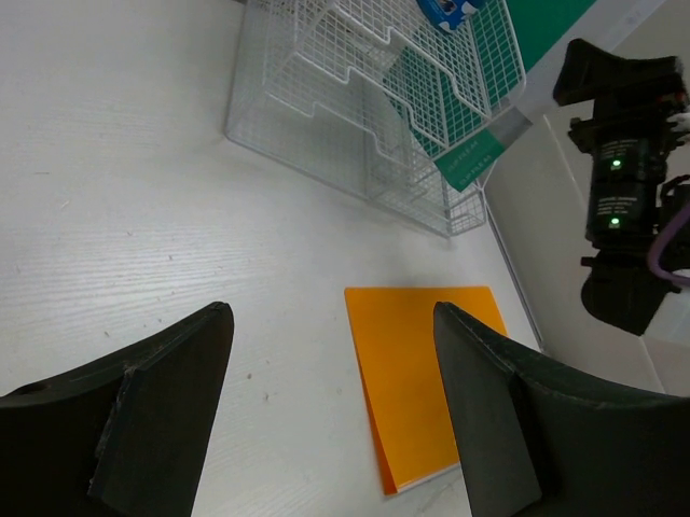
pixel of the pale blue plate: Pale blue plate not visible
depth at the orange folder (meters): 0.556
